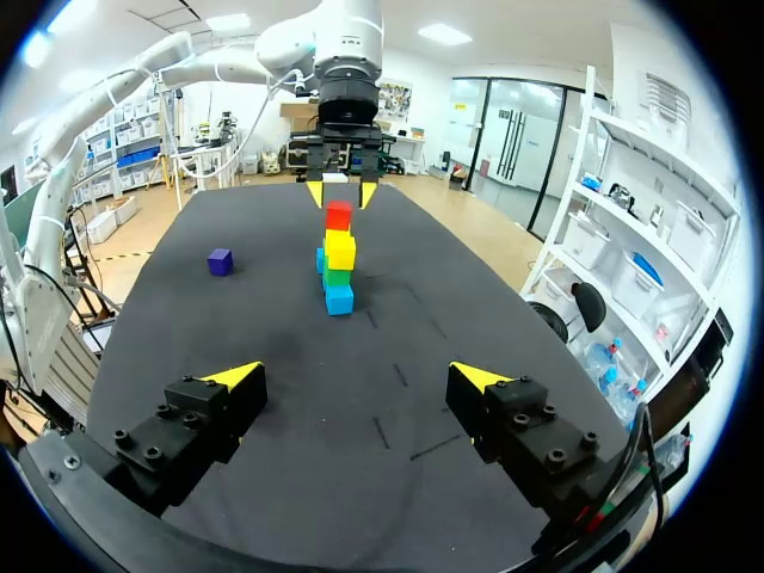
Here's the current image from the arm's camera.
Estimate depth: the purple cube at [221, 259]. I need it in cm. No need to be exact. I'd estimate 34 centimeters.
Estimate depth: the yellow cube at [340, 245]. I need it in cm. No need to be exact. I'd estimate 29 centimeters.
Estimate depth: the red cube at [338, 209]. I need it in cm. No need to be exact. I'd estimate 31 centimeters.
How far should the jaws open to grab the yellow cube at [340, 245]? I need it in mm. About 36 millimeters across.
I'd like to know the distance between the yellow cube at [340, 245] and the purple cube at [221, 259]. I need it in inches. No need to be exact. Around 8 inches.
